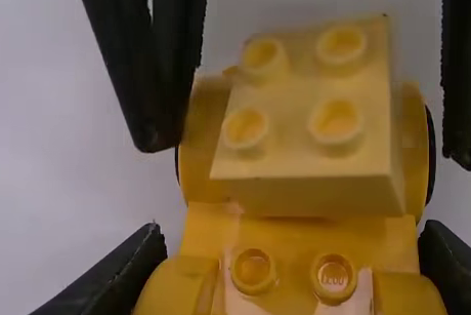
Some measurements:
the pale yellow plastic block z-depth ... 7.5 cm.
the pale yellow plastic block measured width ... 3.2 cm.
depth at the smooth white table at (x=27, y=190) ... 12.4 cm.
